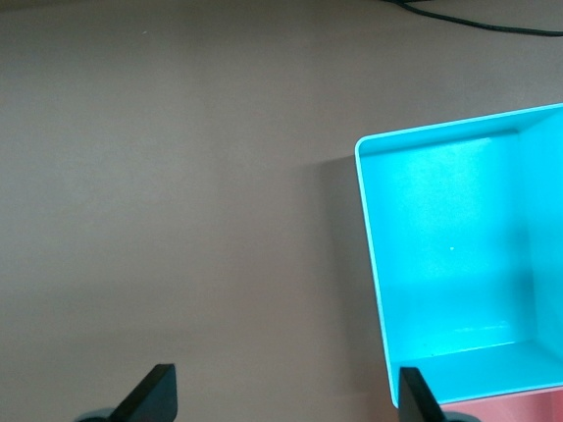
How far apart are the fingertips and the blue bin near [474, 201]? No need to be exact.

Roughly 43 cm.

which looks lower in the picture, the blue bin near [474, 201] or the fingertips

The fingertips.

